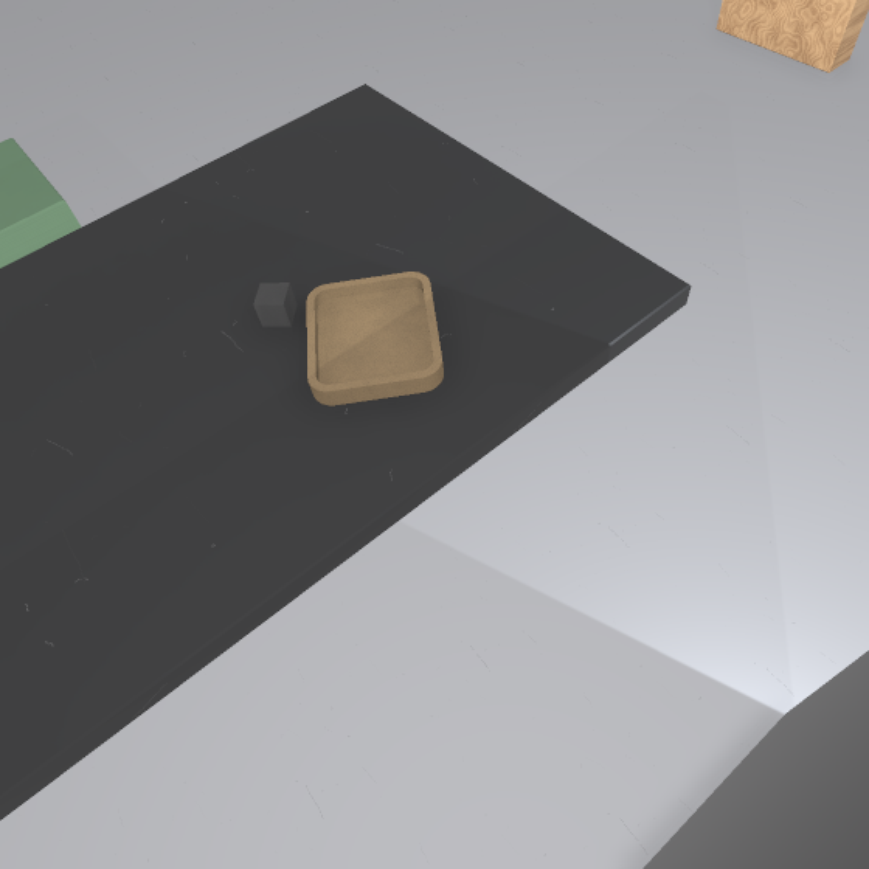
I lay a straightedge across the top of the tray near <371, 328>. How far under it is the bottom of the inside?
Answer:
0.5 inches
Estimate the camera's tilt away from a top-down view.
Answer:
35°
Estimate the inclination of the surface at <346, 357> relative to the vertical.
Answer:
90°
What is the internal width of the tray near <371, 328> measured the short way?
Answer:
4.4 inches
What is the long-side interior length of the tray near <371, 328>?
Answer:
5.1 inches
